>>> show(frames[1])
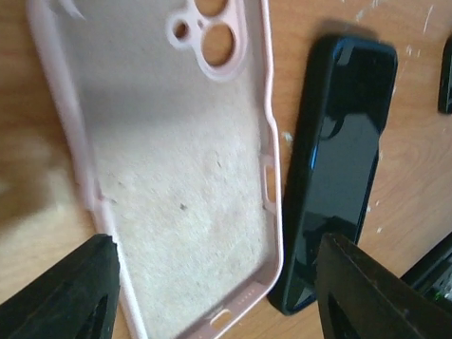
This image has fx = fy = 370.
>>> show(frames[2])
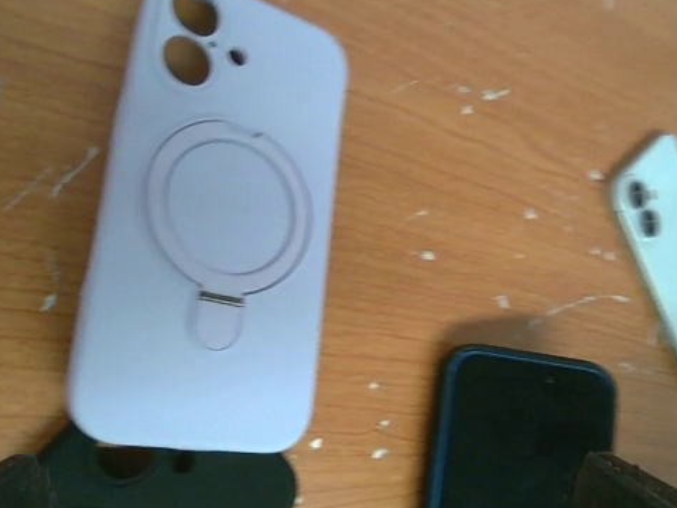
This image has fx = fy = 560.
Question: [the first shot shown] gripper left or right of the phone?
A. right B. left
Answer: B.

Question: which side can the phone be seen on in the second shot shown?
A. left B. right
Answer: B.

